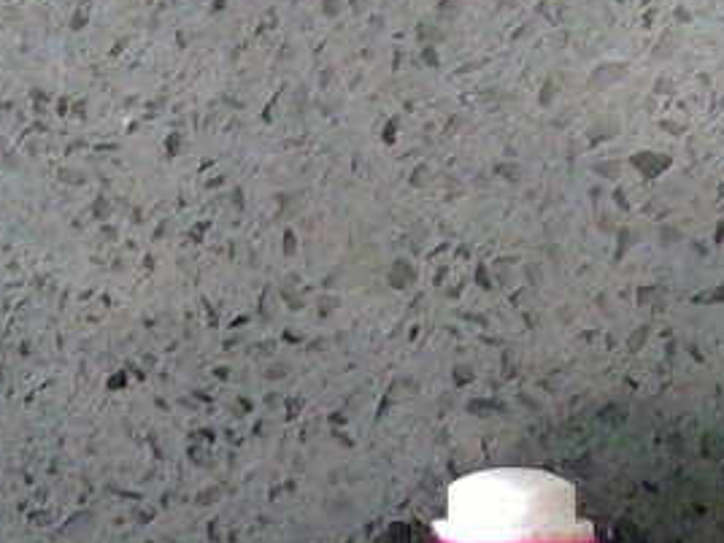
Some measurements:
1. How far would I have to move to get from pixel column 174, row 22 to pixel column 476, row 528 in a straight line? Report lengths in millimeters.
around 66mm
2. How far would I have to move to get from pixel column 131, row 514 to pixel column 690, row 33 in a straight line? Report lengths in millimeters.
around 76mm
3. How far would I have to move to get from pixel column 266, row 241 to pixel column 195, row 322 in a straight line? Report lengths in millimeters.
around 11mm
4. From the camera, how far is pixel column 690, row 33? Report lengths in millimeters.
around 111mm
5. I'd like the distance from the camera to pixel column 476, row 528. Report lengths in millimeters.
around 87mm
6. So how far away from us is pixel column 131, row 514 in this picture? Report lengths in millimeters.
around 112mm
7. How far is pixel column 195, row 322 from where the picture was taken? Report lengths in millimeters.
around 114mm
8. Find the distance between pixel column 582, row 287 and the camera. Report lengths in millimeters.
around 108mm
